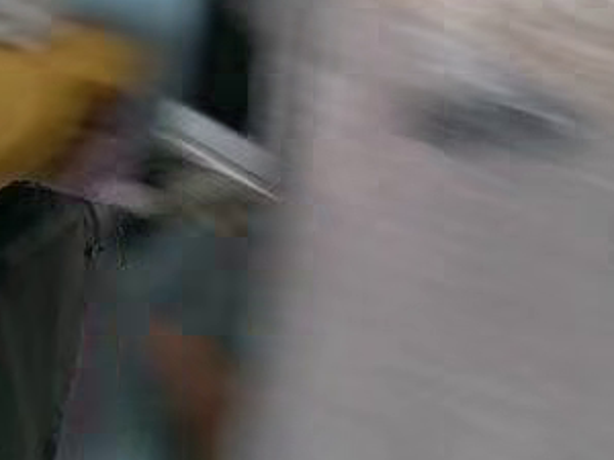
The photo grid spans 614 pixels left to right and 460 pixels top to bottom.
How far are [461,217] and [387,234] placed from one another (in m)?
0.03

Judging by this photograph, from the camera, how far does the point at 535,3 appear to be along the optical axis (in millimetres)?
195

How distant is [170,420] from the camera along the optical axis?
100.1cm

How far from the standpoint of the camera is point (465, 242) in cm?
23.8

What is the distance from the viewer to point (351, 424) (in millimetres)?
313

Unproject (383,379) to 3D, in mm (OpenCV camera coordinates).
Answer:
(26, 50, 289)

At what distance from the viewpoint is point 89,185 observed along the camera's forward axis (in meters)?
0.46

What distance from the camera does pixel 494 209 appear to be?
8.93 inches

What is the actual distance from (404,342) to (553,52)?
113 millimetres

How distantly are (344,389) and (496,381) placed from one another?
0.07 metres

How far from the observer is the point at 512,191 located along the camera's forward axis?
22.0 cm

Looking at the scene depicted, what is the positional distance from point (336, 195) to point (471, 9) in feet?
0.27

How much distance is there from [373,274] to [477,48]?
88 mm

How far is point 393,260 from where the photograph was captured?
26.1 cm

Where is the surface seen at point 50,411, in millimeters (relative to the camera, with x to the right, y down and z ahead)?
(-28, 20, 93)

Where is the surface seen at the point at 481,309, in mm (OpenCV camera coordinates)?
(51, 23, 244)

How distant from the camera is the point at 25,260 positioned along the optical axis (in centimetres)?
7.9
